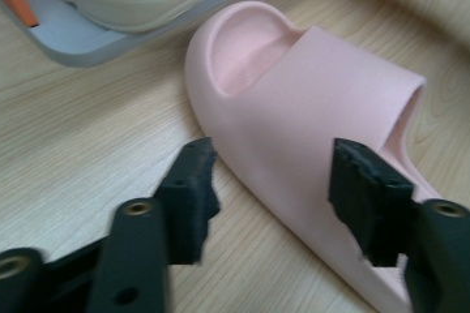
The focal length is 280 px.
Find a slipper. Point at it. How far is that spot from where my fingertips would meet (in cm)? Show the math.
Where the fingertips would meet: at (268, 175), depth ≈ 11.4 cm
Slipper: at (291, 90), depth ≈ 15.2 cm
Ahead = object depth − fingertip depth = 15.2 − 11.4 = 3.8 cm
Right of the fingertips ≈ 1.6 cm
Down from the fingertips ≈ -4.3 cm
Straight-line distance = √(ahead² + right² + down²) = √(3.8² + 1.6² + (-4.3)²) = 6.0 cm
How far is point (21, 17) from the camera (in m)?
0.162
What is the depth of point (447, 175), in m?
0.245
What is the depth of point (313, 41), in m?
0.165
